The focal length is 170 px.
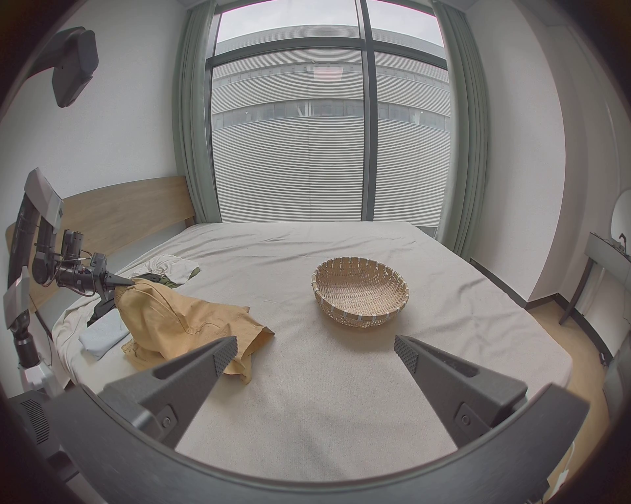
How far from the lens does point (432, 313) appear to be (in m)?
0.412

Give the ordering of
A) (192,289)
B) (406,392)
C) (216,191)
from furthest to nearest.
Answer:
(216,191), (192,289), (406,392)

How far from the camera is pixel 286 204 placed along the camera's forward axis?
4.830 ft

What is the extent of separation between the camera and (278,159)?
52.10 inches

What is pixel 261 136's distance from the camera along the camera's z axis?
1.241 meters

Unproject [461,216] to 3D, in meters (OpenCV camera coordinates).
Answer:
(1.302, -0.324, 1.204)

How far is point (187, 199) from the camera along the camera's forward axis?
1303 millimetres

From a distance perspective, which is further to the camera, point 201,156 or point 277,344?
point 201,156

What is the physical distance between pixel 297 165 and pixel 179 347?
1430 mm

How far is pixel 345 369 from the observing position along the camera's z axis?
0.300 metres

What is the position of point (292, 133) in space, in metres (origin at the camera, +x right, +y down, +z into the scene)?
(-0.188, -0.992, 1.236)

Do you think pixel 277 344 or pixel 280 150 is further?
pixel 280 150

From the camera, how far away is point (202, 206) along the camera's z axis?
136.7 centimetres

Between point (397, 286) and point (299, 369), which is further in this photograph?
point (397, 286)

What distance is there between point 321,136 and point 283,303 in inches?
53.35

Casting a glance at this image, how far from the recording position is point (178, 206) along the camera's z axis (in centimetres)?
119.3

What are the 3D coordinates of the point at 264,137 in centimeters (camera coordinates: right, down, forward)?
(-43.2, -98.0, 124.7)

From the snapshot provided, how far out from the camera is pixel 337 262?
57.7 centimetres

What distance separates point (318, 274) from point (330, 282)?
0.065 m

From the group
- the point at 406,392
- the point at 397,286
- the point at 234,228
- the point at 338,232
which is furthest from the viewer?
the point at 234,228

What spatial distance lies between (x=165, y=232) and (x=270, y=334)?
4.608ft

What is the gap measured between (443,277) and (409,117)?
1.308m

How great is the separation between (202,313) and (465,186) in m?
1.874
